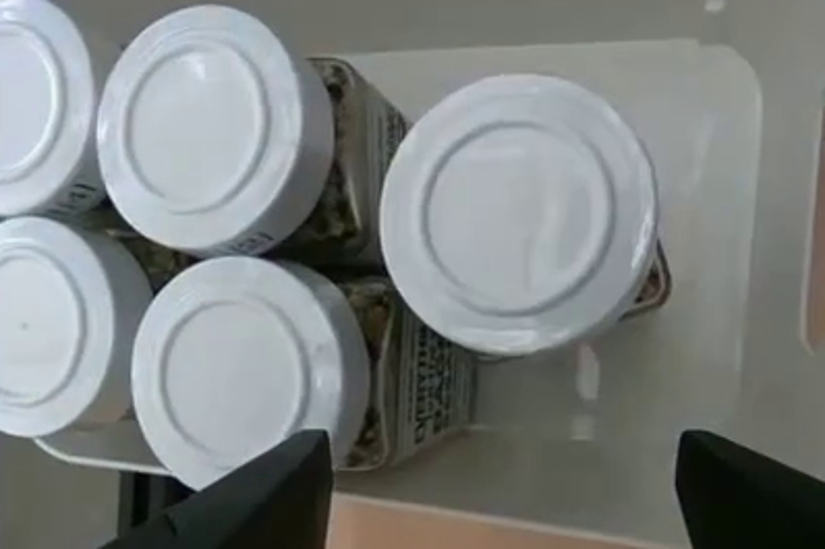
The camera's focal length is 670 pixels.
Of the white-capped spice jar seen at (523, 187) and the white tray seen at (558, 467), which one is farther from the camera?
the white tray
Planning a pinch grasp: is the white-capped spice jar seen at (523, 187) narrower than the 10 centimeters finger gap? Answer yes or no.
yes
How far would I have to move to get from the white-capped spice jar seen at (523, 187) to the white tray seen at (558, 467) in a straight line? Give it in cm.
approx. 12.8 centimeters
